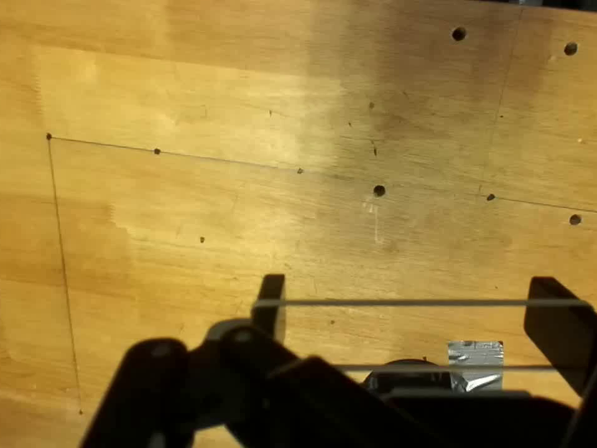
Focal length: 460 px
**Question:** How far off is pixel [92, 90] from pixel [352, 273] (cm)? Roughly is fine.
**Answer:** ~27 cm

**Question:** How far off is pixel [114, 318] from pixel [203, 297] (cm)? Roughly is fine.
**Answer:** ~10 cm

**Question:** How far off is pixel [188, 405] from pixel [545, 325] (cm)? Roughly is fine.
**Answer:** ~11 cm

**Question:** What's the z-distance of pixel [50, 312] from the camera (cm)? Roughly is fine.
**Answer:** Roughly 48 cm from the viewpoint.

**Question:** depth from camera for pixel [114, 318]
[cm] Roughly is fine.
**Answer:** Looks like 47 cm.

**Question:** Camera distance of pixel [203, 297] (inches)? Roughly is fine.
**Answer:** Looks like 17 in.

